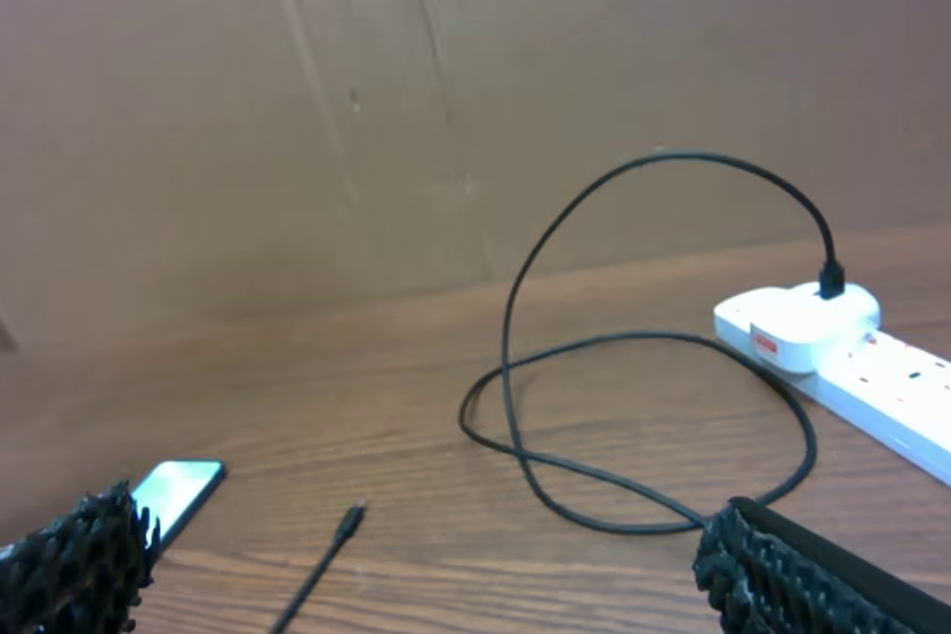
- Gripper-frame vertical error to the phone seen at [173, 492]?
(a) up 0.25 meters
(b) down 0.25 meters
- b
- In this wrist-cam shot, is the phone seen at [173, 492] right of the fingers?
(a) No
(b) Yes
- a
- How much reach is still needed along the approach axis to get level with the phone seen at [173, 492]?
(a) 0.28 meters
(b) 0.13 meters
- a
